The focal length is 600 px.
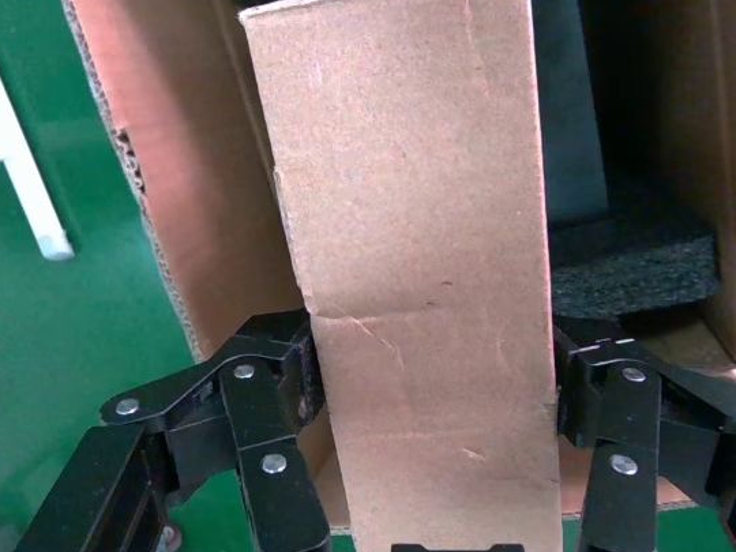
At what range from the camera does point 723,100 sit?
1.063 feet

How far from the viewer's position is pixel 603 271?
38.0 cm

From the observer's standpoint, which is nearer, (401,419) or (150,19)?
(401,419)

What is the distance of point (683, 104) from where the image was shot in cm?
38.2

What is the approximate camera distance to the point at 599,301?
38.6cm

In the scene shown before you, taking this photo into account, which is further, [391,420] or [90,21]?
[90,21]

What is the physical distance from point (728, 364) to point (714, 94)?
0.570 ft

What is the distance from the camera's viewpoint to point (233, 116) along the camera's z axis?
1.188 feet

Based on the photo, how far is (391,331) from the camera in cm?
13.3

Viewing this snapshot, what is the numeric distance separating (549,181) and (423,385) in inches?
14.13

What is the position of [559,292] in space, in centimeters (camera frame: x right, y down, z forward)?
(12.6, 1.1, 38.8)

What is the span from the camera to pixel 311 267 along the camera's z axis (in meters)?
0.132

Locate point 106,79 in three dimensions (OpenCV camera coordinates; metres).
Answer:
(-0.107, -0.081, 0.245)

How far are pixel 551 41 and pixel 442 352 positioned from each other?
364 mm

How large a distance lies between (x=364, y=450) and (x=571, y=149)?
1.205 ft

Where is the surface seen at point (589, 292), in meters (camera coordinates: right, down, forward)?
(0.145, 0.011, 0.385)

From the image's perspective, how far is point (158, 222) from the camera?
0.261m

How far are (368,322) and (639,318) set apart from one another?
0.395 m

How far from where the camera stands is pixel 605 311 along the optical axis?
388 mm

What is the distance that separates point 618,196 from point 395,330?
40.3 cm
